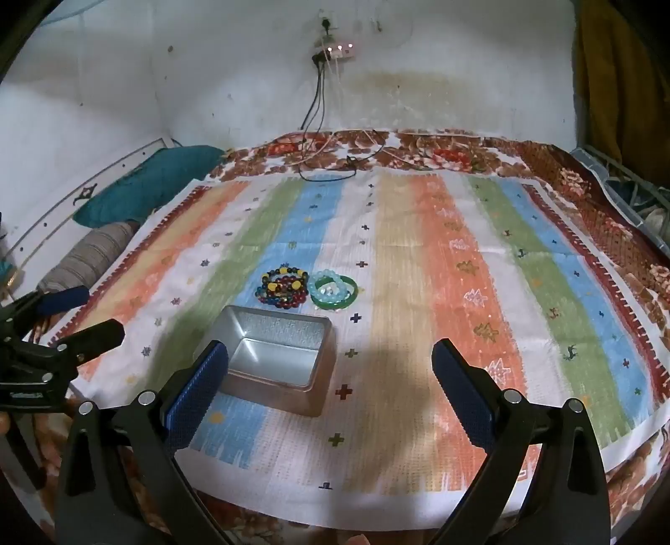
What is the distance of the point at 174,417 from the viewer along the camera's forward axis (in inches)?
2.35

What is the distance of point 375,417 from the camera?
0.785ft

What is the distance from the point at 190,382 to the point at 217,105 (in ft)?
4.324

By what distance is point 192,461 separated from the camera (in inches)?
7.59

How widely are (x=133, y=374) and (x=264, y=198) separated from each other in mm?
572

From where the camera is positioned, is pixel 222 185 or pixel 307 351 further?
pixel 222 185

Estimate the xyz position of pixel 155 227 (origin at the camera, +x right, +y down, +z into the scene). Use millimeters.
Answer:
(-587, -154, 690)

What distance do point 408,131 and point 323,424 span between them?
1040 mm

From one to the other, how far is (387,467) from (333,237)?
0.415 meters

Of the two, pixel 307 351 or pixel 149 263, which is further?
pixel 149 263

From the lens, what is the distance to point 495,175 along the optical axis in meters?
0.705

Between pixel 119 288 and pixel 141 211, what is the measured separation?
0.354 metres

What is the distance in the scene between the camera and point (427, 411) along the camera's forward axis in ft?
0.778

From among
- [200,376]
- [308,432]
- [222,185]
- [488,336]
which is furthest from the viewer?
[222,185]

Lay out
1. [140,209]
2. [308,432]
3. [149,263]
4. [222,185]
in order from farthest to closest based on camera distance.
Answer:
1. [222,185]
2. [140,209]
3. [149,263]
4. [308,432]

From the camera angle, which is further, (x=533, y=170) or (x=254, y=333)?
(x=533, y=170)

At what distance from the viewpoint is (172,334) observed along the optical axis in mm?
350

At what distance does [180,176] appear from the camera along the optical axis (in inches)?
33.23

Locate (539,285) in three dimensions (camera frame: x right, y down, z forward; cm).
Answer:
(36.5, 2.1, 35.0)

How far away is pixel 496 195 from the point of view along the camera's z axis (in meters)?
0.610

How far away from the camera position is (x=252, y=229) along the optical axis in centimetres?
57.9

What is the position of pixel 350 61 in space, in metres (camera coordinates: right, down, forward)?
(0.064, -0.842, 0.768)

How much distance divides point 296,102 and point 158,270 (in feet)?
2.871
